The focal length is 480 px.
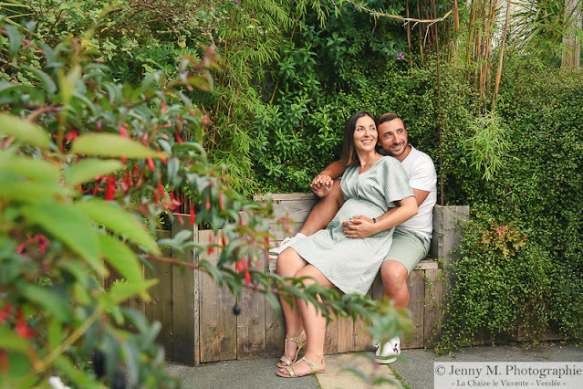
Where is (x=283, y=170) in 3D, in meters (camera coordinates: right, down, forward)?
(-0.05, -0.15, 3.06)

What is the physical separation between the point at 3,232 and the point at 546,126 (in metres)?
2.91

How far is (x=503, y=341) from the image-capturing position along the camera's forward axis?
2629mm

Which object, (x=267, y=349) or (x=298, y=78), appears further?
(x=298, y=78)

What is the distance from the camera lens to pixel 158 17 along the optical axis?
2.50m

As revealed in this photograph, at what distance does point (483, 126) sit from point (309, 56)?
3.79 ft

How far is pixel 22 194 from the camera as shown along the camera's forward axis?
38 cm

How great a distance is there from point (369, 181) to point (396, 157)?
37cm

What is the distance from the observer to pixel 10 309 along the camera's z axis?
1.37ft

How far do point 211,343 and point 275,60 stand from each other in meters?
1.82

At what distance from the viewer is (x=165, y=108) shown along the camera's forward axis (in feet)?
2.79

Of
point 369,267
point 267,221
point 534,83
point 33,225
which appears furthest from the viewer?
point 534,83

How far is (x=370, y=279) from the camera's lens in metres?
2.48

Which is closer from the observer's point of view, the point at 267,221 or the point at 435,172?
the point at 267,221

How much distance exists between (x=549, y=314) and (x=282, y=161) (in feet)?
5.84

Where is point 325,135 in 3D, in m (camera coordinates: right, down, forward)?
(0.21, -0.37, 3.04)

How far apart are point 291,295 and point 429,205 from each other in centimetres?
214

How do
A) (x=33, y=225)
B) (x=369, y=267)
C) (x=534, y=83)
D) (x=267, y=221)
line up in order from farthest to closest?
1. (x=534, y=83)
2. (x=369, y=267)
3. (x=267, y=221)
4. (x=33, y=225)

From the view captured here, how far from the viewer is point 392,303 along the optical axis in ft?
2.17

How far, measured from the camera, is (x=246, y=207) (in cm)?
82

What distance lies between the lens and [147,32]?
2492 millimetres

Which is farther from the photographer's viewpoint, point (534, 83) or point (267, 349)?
point (534, 83)

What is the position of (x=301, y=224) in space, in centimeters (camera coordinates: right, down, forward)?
(6, 18, 297)
